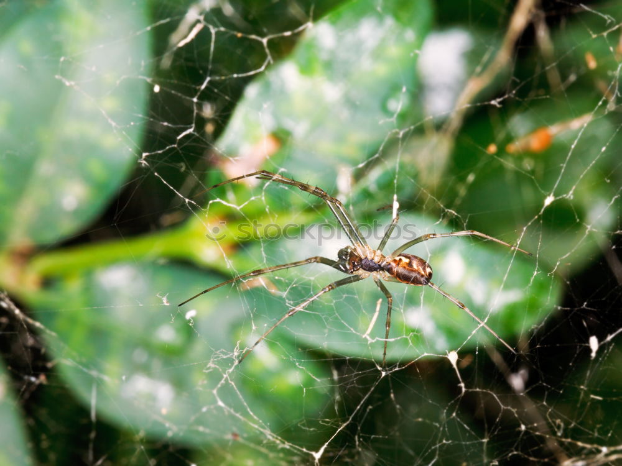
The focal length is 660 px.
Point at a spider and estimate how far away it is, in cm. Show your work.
Position in the image: (359, 261)
Endpoints: (208, 189), (529, 254)
Span in pixels = √((529 - 208)² + (254 - 189)²) = 328 px
Actual span ≈ 2.7 cm
Depth = focal length · actual span / span in pixels = 660 · 2.7 / 328 = 5.4 cm
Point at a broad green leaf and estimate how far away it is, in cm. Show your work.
Position in the image: (413, 306)
Endpoints: (251, 301), (560, 291)
Span in pixels = √((560 - 251)² + (301 - 291)²) = 309 px
Actual span ≈ 2.2 cm
Depth = focal length · actual span / span in pixels = 660 · 2.2 / 309 = 4.7 cm
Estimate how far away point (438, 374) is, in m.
0.050
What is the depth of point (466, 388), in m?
0.051
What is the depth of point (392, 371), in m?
0.049
